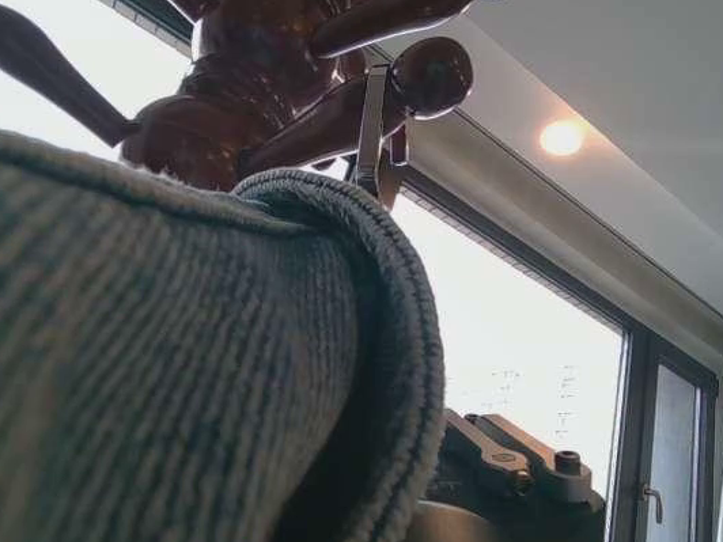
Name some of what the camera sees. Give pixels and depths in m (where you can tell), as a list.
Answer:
- thin metal hook (373, 129)
- dark wooden coat stand (284, 87): 0.287 m
- jacket (121, 375)

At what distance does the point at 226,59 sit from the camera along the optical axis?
0.279 meters

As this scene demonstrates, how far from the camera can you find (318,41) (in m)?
0.285

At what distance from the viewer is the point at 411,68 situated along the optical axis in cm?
20.2

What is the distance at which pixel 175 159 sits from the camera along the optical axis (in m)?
0.255

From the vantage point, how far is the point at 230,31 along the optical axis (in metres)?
0.279

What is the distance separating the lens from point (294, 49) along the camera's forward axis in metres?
0.284

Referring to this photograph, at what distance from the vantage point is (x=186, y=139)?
25.9cm
